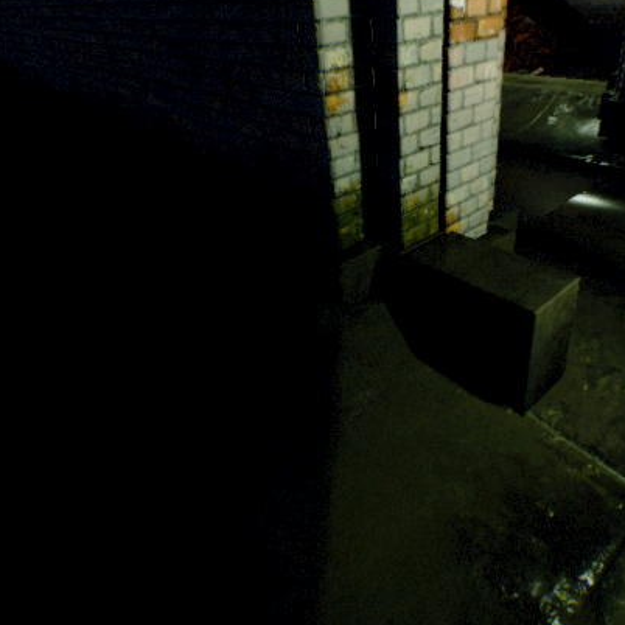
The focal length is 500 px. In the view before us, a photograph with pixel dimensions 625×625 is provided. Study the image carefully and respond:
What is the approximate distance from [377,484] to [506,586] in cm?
53

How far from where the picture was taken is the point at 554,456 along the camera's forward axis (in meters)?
1.98

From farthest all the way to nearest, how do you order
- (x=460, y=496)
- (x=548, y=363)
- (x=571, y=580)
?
(x=548, y=363)
(x=460, y=496)
(x=571, y=580)

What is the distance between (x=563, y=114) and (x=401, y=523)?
5.45 m

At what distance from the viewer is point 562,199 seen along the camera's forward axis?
420cm

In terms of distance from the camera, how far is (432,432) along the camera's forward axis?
2089mm

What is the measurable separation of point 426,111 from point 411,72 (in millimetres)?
203

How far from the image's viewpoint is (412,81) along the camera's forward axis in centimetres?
193

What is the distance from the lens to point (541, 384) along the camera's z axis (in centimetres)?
214

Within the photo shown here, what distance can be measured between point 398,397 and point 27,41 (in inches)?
239

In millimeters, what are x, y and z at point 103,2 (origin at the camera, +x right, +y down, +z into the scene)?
(-1440, -2173, 3417)

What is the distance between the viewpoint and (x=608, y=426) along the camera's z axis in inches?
81.0

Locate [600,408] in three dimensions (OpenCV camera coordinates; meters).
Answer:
(1.29, 0.42, 2.14)

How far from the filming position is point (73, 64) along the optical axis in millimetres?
4623

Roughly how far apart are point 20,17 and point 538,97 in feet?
19.9

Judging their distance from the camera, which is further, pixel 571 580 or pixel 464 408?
pixel 464 408

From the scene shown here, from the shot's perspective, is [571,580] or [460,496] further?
[460,496]

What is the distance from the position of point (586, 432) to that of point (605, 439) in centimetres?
7

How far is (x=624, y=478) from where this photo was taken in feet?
6.16

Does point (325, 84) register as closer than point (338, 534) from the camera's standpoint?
No

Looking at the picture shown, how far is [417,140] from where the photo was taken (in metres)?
2.09

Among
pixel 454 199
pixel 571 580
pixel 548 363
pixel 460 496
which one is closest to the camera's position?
pixel 571 580

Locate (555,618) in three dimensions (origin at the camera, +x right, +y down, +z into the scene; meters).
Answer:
(0.75, 0.92, 1.57)
